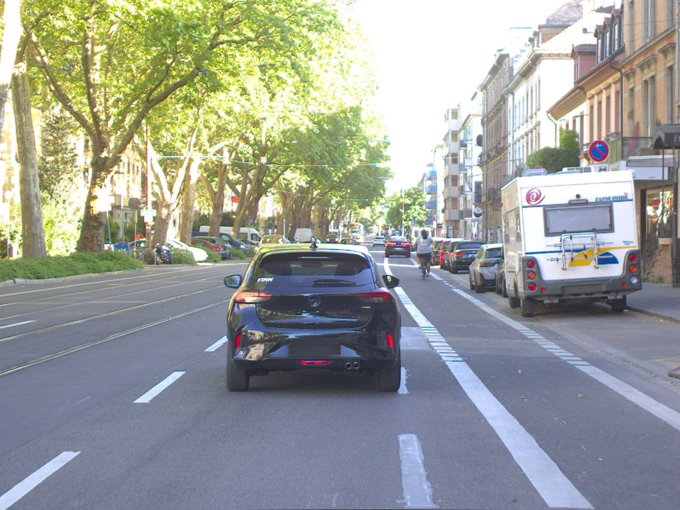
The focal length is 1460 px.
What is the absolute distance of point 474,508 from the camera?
8.27 metres

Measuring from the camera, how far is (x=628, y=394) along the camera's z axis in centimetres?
1465

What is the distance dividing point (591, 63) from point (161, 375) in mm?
57872

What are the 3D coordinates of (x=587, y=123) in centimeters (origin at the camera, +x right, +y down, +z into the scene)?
(1214, -638, 7109)

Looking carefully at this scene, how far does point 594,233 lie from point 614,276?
0.93 meters

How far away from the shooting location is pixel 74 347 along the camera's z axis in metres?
19.8

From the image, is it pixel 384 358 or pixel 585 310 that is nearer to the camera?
pixel 384 358

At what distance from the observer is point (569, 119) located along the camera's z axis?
77.6 metres

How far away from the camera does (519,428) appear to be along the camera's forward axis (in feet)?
38.5

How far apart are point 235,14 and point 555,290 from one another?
34.0 metres

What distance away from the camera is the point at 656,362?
18.4 metres

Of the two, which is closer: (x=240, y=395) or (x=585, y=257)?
(x=240, y=395)

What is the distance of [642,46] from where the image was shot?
179 ft

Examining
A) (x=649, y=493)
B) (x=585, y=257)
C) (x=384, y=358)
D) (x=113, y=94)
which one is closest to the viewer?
(x=649, y=493)

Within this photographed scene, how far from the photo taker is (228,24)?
6182 cm

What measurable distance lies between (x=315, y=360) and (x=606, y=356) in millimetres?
7665

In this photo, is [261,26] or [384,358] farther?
[261,26]

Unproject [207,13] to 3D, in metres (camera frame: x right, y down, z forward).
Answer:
(-5.18, -9.36, 56.94)

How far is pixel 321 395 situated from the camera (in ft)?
46.0

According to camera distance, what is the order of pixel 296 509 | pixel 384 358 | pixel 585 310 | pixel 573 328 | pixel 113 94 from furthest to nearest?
pixel 113 94
pixel 585 310
pixel 573 328
pixel 384 358
pixel 296 509

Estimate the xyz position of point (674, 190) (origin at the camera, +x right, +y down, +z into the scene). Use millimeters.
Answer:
(9685, -1867, 41977)

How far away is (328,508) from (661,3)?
45855 mm

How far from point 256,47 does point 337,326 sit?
163 ft
